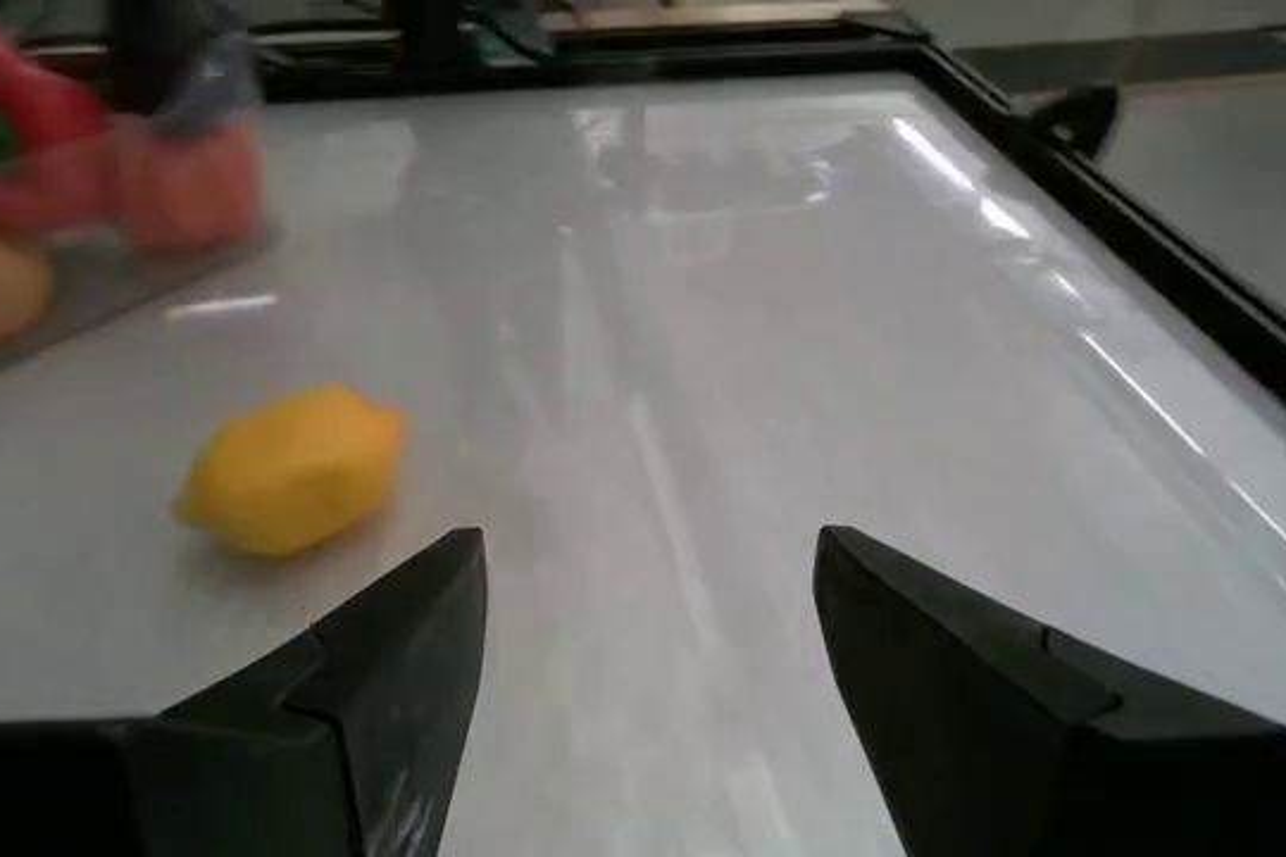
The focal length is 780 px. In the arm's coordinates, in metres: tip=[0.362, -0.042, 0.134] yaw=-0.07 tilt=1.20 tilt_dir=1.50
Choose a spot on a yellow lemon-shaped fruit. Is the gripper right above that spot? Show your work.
Yellow lemon-shaped fruit: pixel (294, 474)
Going straight down, the gripper lands: below the picture
Gap right in the picture ≈ -0.102 m
Gap up in the picture ≈ 0.104 m
Picture right, in the arm's axes = (cos(yaw), sin(yaw)) = (cos(-0.07), sin(-0.07)) = (0.998, -0.070)
Picture up, in the arm's axes = (-sin(yaw), cos(yaw)) = (0.070, 0.998)
Move = gap right × picture right + gap up × picture up = -0.102 × (0.998, -0.070) + 0.104 × (0.070, 0.998) = (-0.095, 0.111) m
Target = tip + move = (0.362, -0.042) + (-0.095, 0.111) = (0.267, 0.069) m
Distance to move = √((-0.095)² + 0.111²) = 0.146 m
Lined up (within 0.02 m)? 0.146 ≥ 0.02, so no
